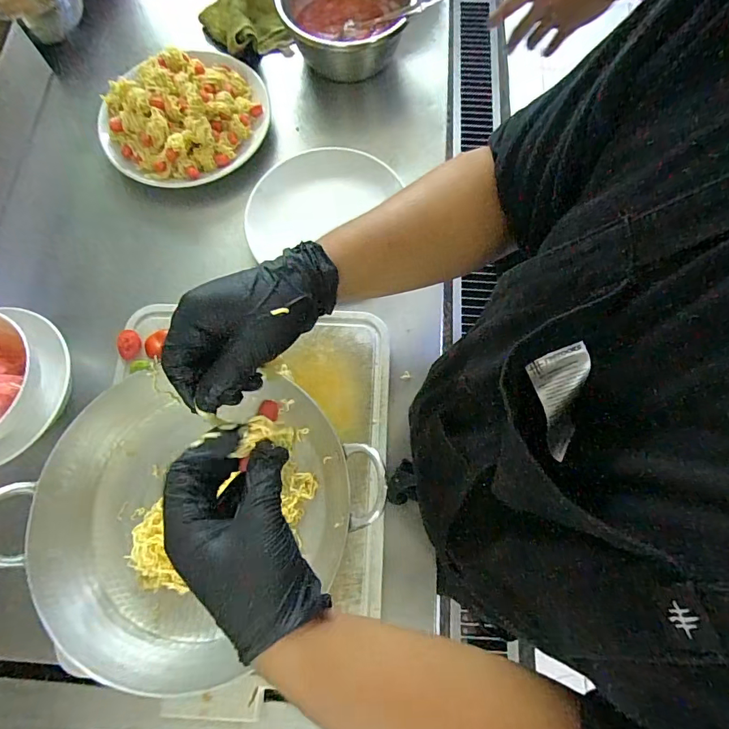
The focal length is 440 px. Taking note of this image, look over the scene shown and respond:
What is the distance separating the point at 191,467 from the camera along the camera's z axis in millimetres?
270

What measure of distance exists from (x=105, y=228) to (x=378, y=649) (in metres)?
0.691

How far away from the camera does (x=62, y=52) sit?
72.3 cm

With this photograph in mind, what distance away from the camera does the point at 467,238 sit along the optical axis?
35.1cm

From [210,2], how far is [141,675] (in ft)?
3.386

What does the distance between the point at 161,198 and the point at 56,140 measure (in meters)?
0.227

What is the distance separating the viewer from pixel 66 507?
47.4 centimetres

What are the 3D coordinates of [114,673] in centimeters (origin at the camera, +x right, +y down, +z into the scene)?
(-23.3, 28.8, 40.7)

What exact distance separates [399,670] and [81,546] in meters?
0.389

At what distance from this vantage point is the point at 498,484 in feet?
1.192

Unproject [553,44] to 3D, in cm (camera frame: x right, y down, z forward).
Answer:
(24.9, -42.3, 57.7)

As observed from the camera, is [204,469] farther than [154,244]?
No

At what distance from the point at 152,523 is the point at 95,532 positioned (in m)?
0.081

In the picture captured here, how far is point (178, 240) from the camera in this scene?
63.5cm

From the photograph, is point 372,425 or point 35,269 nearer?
point 372,425

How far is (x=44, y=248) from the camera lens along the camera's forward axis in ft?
2.069

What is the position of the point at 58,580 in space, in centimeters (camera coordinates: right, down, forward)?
(-31.1, 21.9, 44.3)

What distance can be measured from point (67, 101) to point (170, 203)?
308 millimetres

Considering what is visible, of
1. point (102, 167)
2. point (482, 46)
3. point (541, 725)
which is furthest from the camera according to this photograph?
point (482, 46)

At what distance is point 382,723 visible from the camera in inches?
9.35

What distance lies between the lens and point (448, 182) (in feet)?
1.147

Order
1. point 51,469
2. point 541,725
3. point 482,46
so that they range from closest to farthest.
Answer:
point 541,725
point 51,469
point 482,46

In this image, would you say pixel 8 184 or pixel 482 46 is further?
pixel 482 46
